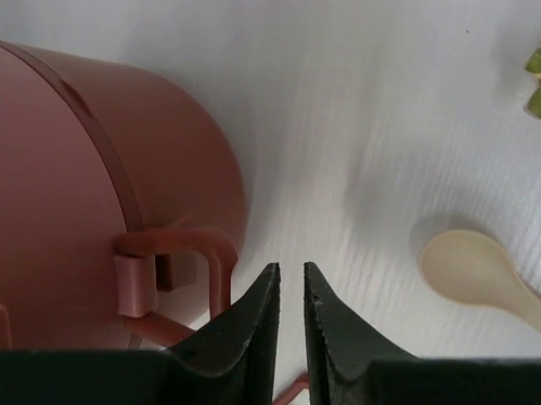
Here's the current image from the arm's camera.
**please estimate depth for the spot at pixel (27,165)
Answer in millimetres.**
111 millimetres or so.

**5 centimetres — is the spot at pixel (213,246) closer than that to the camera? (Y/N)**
N

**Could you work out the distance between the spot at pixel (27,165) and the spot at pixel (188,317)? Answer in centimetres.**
roughly 7.7 centimetres

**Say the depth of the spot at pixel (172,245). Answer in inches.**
Somewhere near 4.7 inches.

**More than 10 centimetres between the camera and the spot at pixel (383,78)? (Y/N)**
Y

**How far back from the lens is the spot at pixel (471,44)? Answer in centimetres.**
17.0 centimetres, roughly.

